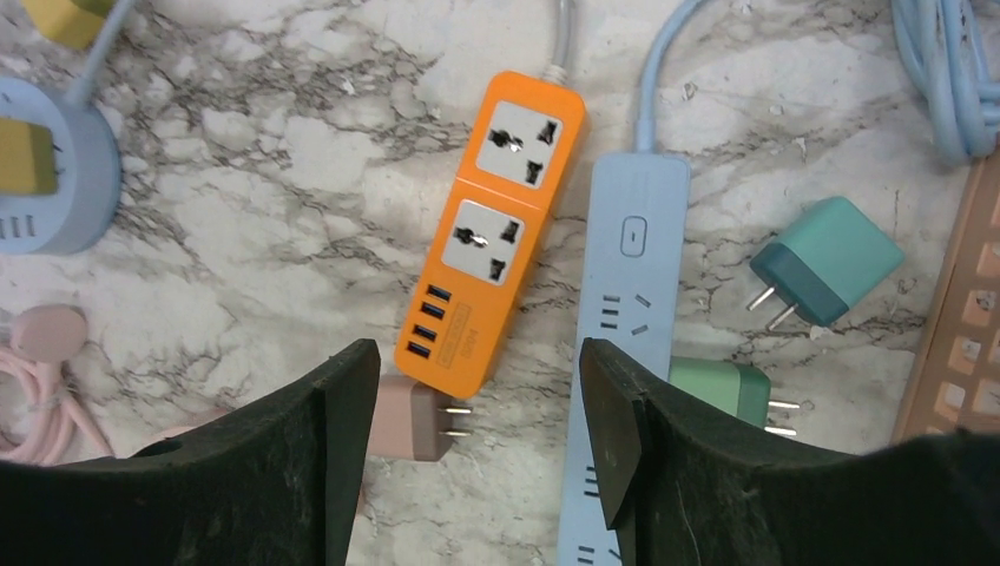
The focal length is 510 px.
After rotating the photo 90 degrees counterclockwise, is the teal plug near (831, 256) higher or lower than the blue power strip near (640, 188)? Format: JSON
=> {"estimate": "higher"}
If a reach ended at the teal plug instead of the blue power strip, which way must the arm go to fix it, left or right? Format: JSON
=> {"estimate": "left"}
